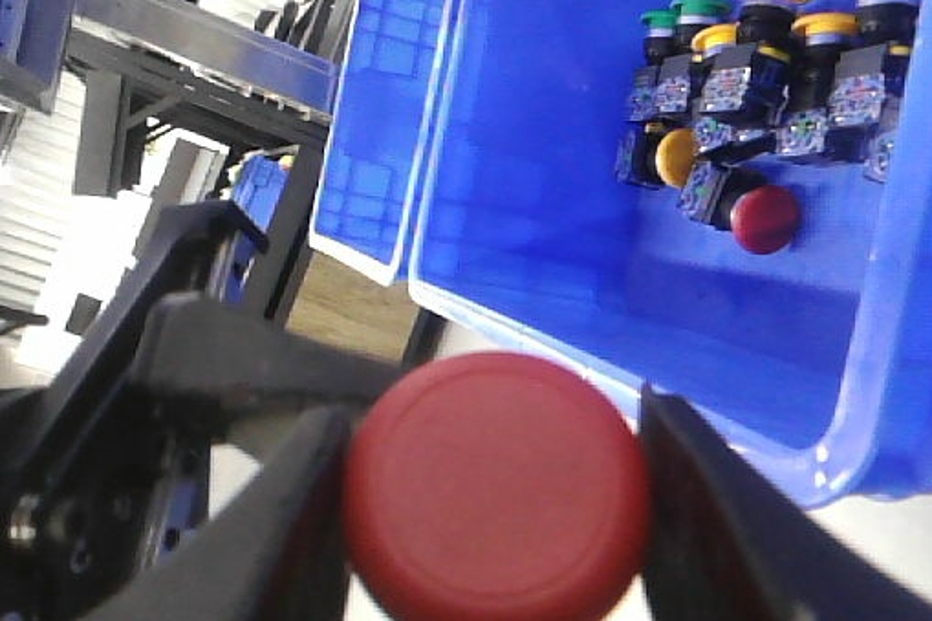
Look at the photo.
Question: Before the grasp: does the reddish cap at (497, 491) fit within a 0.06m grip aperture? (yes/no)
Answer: yes

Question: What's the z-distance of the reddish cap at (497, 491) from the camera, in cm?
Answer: 9.8

